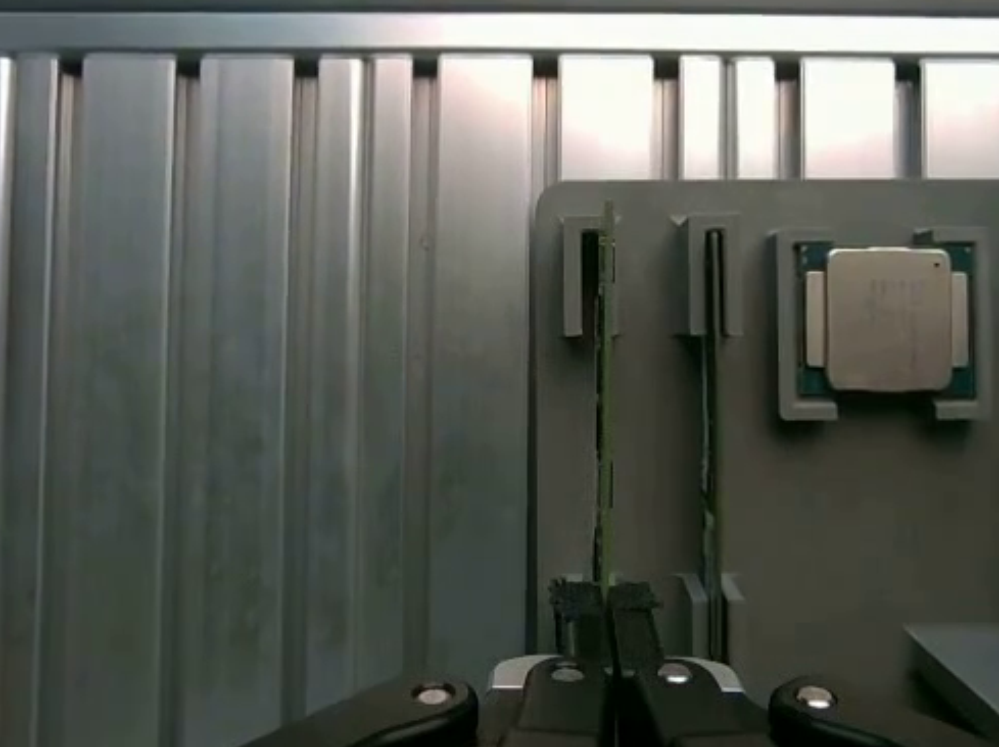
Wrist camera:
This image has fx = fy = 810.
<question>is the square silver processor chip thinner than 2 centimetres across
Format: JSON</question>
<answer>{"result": false}</answer>
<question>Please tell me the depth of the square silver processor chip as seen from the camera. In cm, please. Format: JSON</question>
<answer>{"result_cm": 23.8}</answer>
